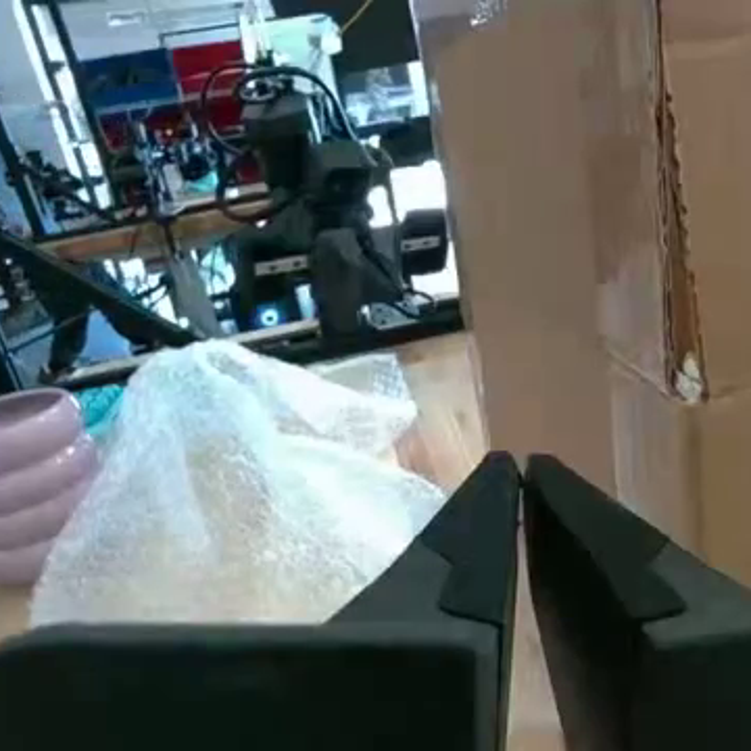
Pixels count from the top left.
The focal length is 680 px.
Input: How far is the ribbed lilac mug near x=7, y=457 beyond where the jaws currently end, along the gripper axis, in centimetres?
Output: 25.5cm
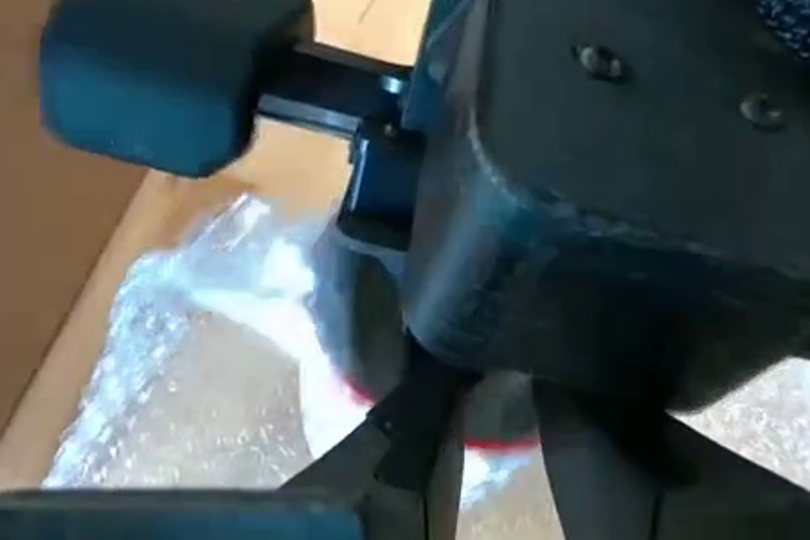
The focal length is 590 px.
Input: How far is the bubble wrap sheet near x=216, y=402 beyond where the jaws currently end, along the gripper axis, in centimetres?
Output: 9.9cm
